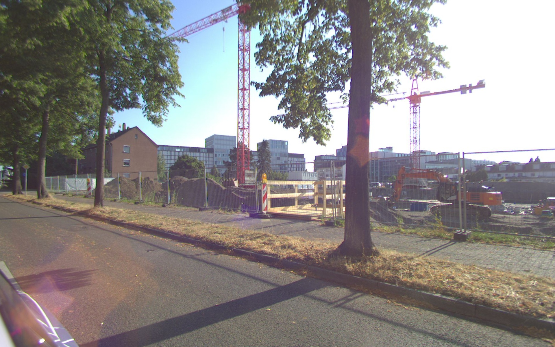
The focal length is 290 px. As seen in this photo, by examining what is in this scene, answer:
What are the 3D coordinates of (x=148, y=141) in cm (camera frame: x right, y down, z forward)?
(-2722, -655, 6297)

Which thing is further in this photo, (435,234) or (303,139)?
(435,234)

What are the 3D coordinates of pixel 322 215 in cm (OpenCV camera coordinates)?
(177, 151, 1037)

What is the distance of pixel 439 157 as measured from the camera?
23.2ft

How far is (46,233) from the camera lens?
348 inches

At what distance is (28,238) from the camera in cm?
802

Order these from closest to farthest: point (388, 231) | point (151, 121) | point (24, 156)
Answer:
point (151, 121)
point (388, 231)
point (24, 156)

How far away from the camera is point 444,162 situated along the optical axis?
7003 mm

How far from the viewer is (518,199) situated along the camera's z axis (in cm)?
6147

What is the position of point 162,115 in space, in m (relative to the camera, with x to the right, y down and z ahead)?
(-6.62, -3.32, 17.32)

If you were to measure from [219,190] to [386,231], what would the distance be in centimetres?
1657

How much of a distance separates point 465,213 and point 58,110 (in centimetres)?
2974

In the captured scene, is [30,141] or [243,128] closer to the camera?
[30,141]

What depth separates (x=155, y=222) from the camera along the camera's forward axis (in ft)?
33.6

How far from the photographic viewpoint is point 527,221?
2622 cm

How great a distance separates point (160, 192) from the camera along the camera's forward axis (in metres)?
40.7

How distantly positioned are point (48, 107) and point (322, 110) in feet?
71.6

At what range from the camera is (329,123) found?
7522 mm

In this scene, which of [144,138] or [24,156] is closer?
[24,156]

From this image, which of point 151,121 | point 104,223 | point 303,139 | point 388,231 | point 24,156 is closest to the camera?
point 303,139

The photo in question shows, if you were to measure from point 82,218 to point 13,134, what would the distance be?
76.5 ft

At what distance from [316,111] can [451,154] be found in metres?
3.37

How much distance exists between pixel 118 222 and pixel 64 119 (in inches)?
669
